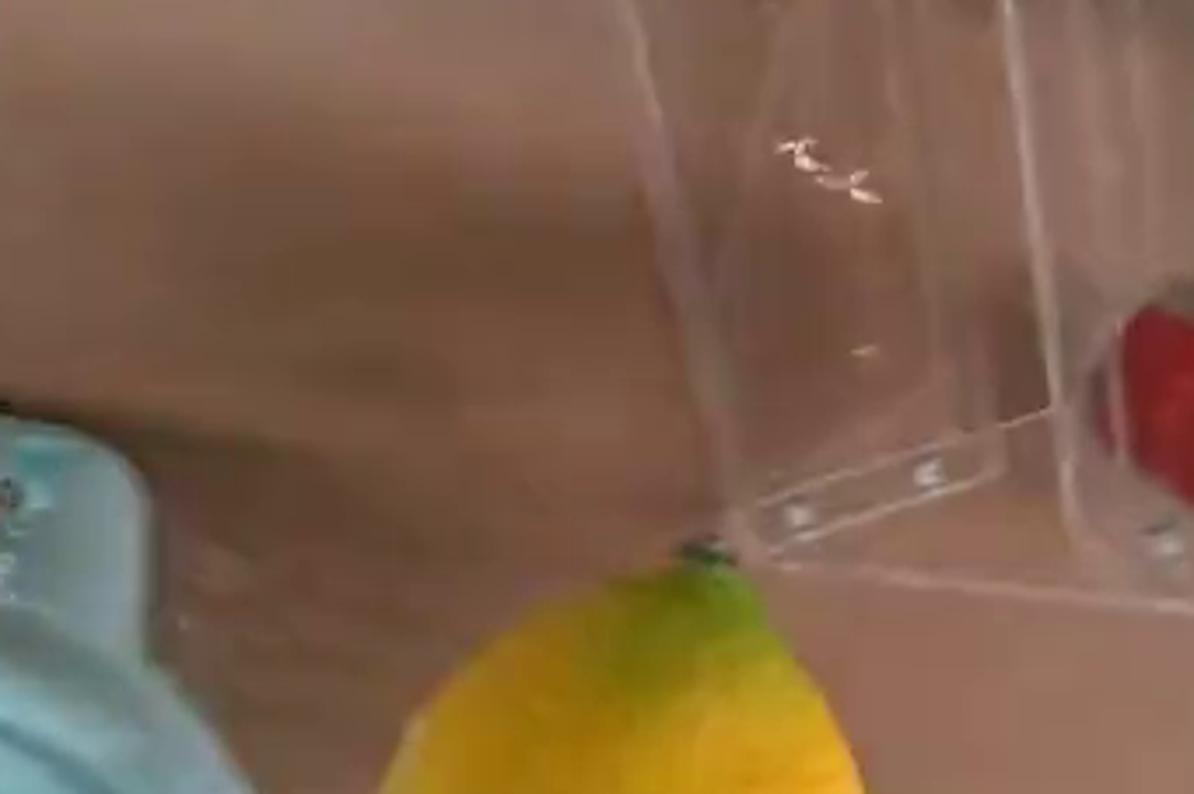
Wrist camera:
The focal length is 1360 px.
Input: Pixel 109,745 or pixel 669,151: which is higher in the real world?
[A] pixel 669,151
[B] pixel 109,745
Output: B
